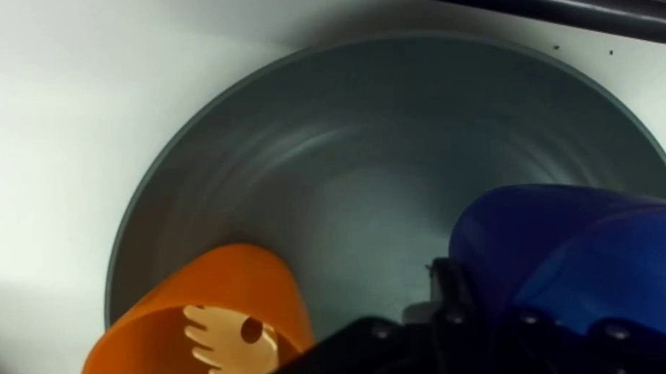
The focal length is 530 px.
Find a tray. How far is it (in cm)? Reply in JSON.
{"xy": [358, 153], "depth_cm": 23.7}
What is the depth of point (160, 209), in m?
0.221
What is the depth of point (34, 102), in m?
0.228
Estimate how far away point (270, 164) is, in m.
0.235
